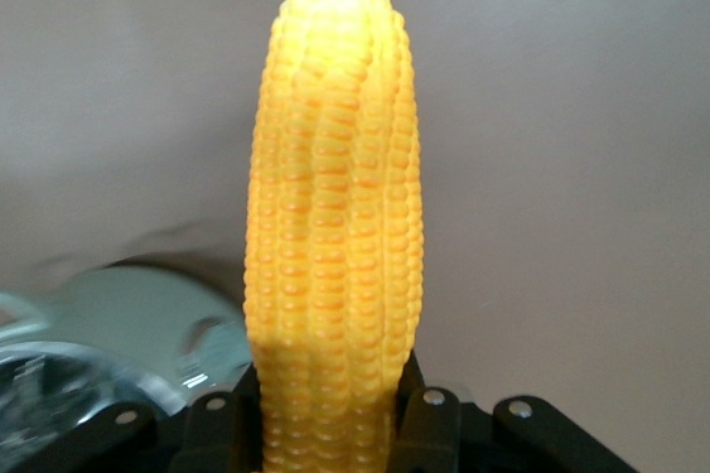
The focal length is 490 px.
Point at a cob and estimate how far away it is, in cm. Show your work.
Position in the image: (333, 250)
Edge pixels: (250, 182), (419, 182)
Apparent span = 419 - 250 = 169 px
Physical span: about 4.4 cm
Distance = focal length * physical span / apparent span = 490 * 4.4 / 169 = 12.8 cm
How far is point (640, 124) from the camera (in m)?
0.39
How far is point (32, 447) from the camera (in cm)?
38.3
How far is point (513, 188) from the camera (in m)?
0.41
